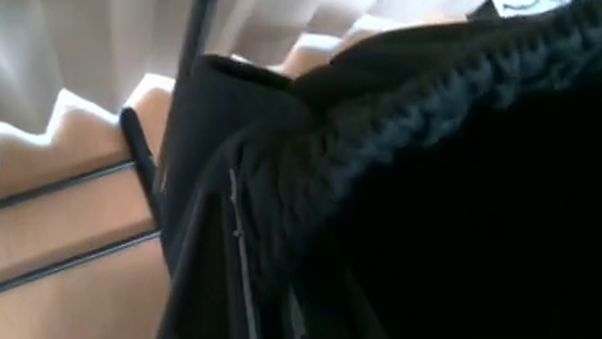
**Question:** What's the camera depth reading for pixel (59, 266) in centimetres?
**Answer:** 103.8

**Question:** How far off is pixel (82, 123) from whoever took this picture in centimetres?
**Answer:** 115.3

**Question:** Can you tell how far pixel (96, 213) is from the camera in centimetres?
**Answer:** 110.4

**Question:** Looking at this photo, what's the depth of pixel (254, 7) in centimetres?
**Answer:** 100.6

